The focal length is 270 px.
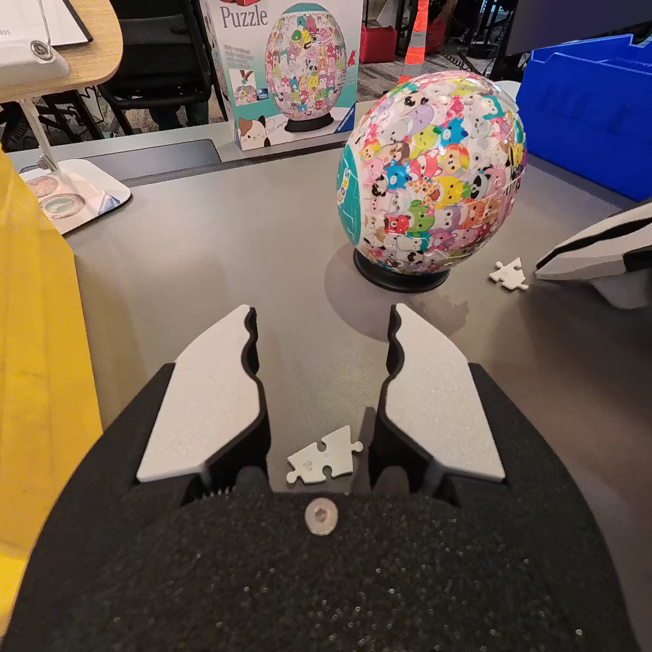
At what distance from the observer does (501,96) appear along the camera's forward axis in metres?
0.153

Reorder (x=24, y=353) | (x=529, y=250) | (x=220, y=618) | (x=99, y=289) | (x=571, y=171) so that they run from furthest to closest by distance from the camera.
(x=571, y=171) > (x=529, y=250) > (x=99, y=289) > (x=24, y=353) > (x=220, y=618)

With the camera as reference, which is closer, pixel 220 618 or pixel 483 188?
pixel 220 618

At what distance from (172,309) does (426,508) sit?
235mm

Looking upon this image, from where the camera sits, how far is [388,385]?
0.265 ft

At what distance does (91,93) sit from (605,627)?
3226 millimetres

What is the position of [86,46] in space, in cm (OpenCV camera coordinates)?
(-20.4, -23.8, 23.3)

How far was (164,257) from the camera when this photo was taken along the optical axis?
267 millimetres

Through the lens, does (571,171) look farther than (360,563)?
Yes

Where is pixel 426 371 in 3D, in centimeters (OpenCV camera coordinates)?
(3.2, 1.4, 8.6)

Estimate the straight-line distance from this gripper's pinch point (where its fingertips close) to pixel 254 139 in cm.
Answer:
38.6

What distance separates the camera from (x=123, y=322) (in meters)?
0.220

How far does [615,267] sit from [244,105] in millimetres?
440

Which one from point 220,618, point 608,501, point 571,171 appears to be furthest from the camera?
point 571,171

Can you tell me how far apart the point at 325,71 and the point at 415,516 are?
0.511m

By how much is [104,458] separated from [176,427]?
0.015 meters

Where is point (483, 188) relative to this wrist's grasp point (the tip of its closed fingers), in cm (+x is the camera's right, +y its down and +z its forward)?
(9.0, -6.7, 1.1)

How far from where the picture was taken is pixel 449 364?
89mm

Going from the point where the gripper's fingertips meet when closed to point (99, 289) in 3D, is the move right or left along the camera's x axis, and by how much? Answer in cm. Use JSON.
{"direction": "left", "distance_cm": 19.9}

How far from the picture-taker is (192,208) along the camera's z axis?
1.048 ft

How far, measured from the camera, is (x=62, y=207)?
0.995 ft

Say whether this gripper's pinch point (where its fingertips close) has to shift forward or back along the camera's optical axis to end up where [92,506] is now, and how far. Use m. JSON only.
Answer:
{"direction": "back", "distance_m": 0.089}

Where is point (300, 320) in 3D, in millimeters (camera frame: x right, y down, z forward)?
(-21, -5, 222)

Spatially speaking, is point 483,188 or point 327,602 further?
point 483,188

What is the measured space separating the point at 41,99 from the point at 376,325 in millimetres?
3339

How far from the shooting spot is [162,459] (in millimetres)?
62

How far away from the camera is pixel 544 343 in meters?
0.207
